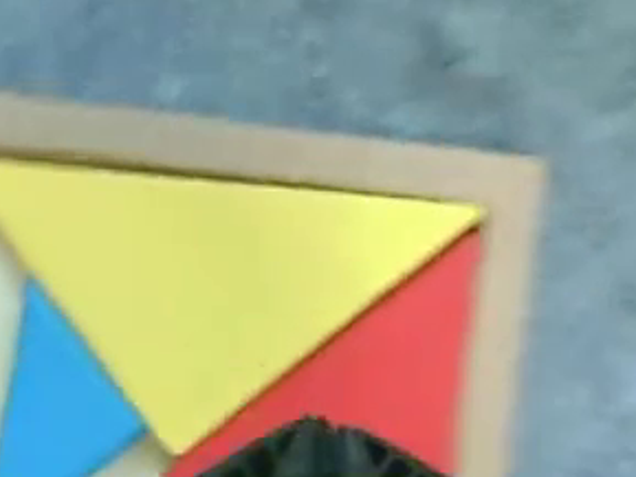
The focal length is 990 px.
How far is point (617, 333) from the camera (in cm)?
18.5
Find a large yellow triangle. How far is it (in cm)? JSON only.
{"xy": [201, 284], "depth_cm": 17.6}
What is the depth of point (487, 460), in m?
0.173
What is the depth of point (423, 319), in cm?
17.6
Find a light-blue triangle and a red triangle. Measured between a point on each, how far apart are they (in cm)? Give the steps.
Light-blue triangle: at (69, 420), depth ≈ 17.2 cm
Red triangle: at (386, 376), depth ≈ 17.4 cm
Difference in the image plane ≈ 5.5 cm
Depth difference = 17.4 - 17.2 = 0.2 cm
Straight-line distance = √(difference in the image plane² + depth difference²) = √(5.5² + 0.2²) = 5.5 cm
